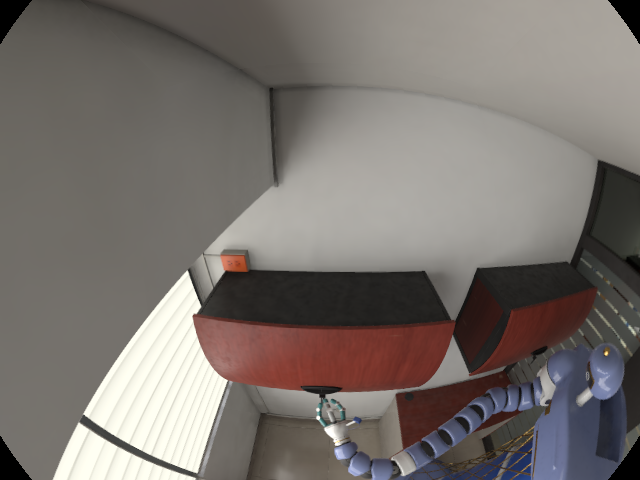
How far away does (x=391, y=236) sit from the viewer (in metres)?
0.818

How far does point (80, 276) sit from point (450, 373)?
1.901 m

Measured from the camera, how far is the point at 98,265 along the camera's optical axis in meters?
0.125

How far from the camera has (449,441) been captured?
18.49 inches

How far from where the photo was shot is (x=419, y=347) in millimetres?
614

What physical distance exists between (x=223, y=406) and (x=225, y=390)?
131 mm

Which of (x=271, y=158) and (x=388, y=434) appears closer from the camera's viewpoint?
(x=271, y=158)

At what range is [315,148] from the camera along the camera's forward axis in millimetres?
694

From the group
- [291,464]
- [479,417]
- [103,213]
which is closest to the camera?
[103,213]

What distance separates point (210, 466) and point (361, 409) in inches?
51.14

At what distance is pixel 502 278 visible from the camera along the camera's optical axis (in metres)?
0.769

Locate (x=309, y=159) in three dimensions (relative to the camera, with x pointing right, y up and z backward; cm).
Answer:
(-3.5, 26.5, -71.2)

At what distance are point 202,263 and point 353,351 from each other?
740 millimetres

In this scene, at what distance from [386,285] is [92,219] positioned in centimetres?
83.6

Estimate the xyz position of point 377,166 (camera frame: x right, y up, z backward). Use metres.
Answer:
(0.191, 0.244, -0.708)

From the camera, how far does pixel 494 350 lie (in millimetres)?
647

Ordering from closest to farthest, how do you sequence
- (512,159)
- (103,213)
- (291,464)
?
1. (103,213)
2. (512,159)
3. (291,464)

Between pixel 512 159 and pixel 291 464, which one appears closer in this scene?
pixel 512 159

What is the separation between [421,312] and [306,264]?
1.543ft

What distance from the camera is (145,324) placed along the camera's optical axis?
60.1 centimetres

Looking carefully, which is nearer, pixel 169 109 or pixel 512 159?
pixel 169 109

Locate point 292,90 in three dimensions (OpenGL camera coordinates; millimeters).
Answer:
(-88, 478, -610)

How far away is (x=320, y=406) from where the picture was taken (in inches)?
27.41
